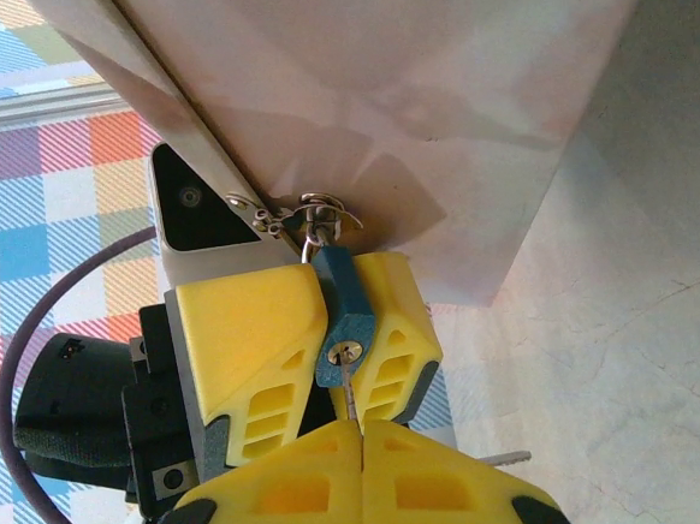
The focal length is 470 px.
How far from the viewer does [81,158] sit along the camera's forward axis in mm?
809

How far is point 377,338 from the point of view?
4.41 inches

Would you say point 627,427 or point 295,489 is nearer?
point 295,489

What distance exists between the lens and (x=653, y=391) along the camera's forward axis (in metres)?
0.19

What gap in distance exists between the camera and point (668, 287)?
0.18 m

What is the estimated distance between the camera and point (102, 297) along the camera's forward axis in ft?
2.54

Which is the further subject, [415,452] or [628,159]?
[628,159]

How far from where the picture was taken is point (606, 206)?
20.8cm

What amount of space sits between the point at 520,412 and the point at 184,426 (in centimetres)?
29.5

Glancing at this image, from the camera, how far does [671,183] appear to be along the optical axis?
6.52 inches

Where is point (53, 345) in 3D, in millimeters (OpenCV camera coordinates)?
(-136, 38, 215)

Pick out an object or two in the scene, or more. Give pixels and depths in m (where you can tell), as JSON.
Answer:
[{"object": "blue padlock", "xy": [338, 320], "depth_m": 0.101}, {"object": "key", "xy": [350, 394]}, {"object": "pink floral tin", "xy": [372, 85]}]

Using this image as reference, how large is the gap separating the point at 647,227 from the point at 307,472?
0.564ft

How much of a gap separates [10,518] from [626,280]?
91.6 centimetres

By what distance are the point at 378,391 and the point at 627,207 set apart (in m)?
0.14

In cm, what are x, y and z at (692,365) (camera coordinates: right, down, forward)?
(12.6, 3.8, 17.0)

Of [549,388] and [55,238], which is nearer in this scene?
[549,388]

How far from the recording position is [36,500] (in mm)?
201
